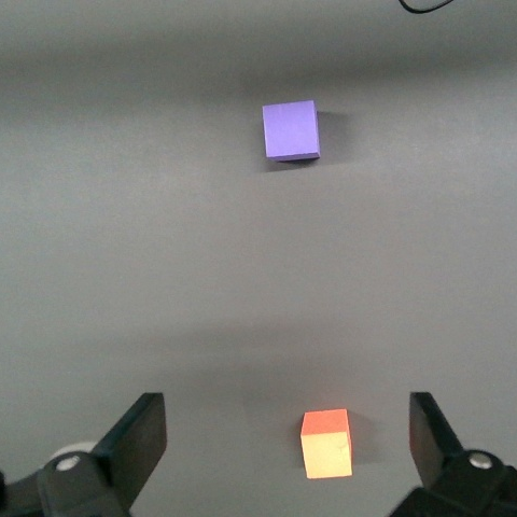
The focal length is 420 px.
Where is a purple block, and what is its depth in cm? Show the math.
Position in the image: (290, 124)
Endpoints: (288, 103), (294, 160)
Apparent size = √((294 − 288)² + (160 − 103)²) = 57 px
Real size ≈ 6.6 cm
Depth = focal length × real size / apparent size = 420 × 6.6 / 57 = 48.6 cm
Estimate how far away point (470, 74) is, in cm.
52.0
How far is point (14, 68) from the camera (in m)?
0.569
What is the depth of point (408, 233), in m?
0.553
